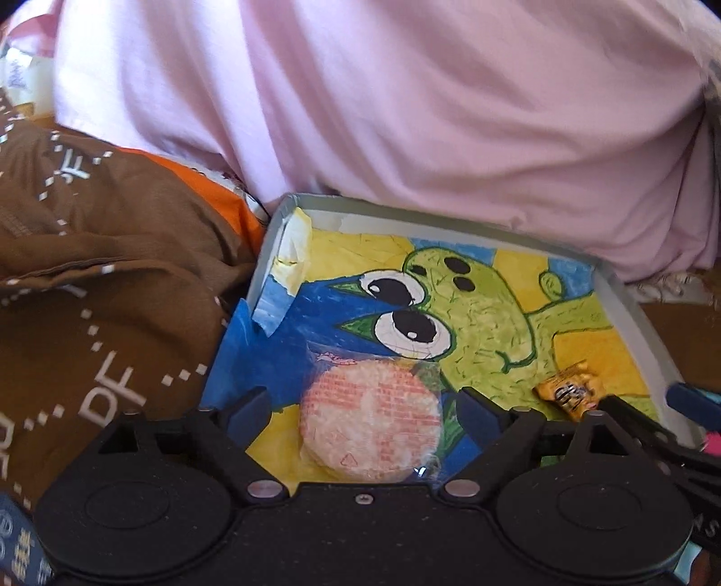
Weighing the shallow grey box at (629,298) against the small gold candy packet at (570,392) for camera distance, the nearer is the small gold candy packet.
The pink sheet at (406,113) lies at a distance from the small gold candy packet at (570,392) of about 243 mm.
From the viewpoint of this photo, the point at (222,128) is 219 mm away.
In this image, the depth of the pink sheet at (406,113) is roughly 233 mm.
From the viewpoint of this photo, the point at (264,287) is 206 mm away.
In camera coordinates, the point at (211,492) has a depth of 55 mm.
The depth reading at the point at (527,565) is 38 mm.
